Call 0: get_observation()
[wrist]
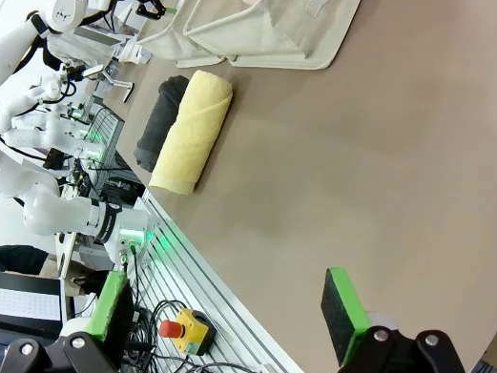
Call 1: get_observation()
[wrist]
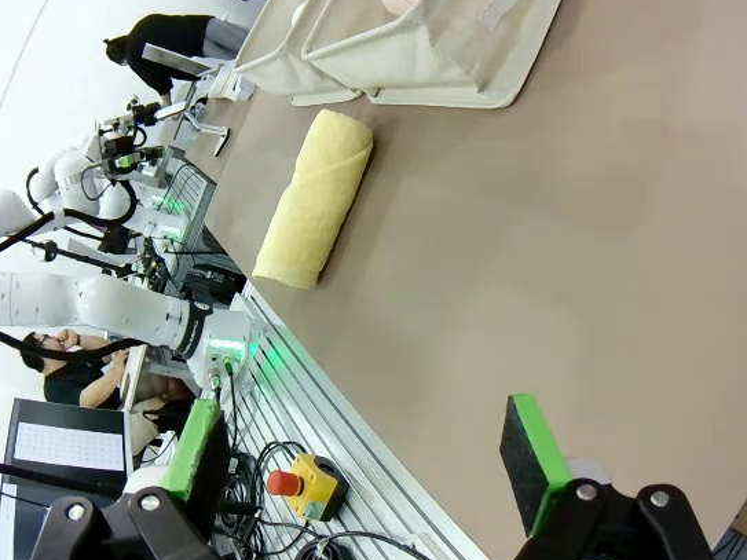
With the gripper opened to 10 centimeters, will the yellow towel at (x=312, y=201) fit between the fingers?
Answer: yes
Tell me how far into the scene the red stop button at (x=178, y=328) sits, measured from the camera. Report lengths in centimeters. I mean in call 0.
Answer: I'd say 65.8 centimeters.
